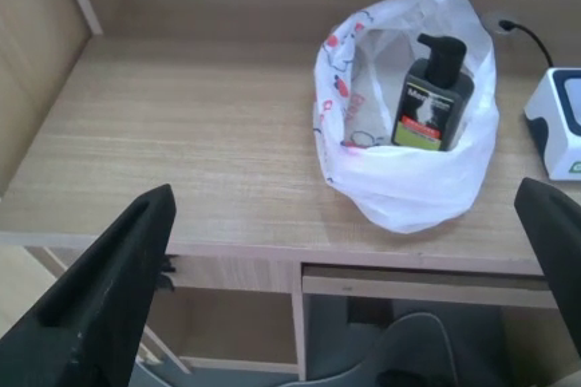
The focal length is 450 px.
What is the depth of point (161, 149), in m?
0.505
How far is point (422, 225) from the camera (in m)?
0.422
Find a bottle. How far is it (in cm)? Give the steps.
Location: (438, 89)
Edges: (403, 85), (465, 102)
Apparent size = √((465 - 403)² + (102 - 85)²) = 64 px
Actual size ≈ 6.1 cm
Distance = focal length × actual size / apparent size = 450 × 6.1 / 64 = 42.9 cm
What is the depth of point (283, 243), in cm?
43.7
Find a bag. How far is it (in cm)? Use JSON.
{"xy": [411, 186], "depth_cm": 40.0}
